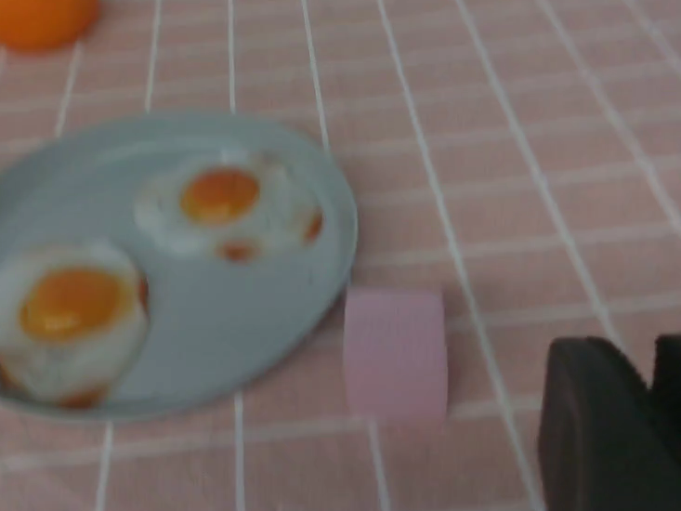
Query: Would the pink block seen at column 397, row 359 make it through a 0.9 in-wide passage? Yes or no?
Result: no
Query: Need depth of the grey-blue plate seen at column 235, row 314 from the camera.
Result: 13.5 in
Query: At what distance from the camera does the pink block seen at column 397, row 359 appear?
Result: 11.0 in
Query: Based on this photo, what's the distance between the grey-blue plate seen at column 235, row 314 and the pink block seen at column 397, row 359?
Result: 3.4 in
